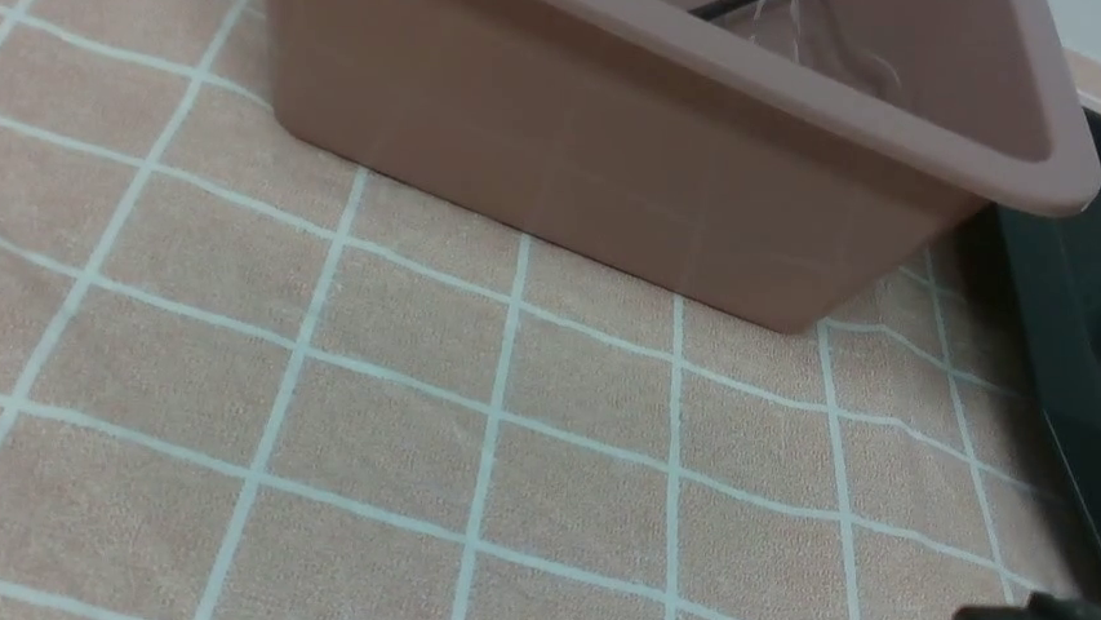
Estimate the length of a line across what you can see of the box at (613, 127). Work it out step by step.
Actual size: about 20.5 cm
Edge pixels: (284, 127), (1087, 127)
Size in pixels = 1087 - 284 = 803 px
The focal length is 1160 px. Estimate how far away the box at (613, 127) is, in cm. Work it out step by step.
Depth = focal length * actual size / size in pixels = 1160 * 20.5 / 803 = 29.6 cm
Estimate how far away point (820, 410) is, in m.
0.32
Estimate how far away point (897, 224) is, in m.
0.29
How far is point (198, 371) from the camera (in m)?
0.25
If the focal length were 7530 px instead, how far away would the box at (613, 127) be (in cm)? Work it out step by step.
Depth = focal length * actual size / size in pixels = 7530 * 20.5 / 803 = 192.2 cm
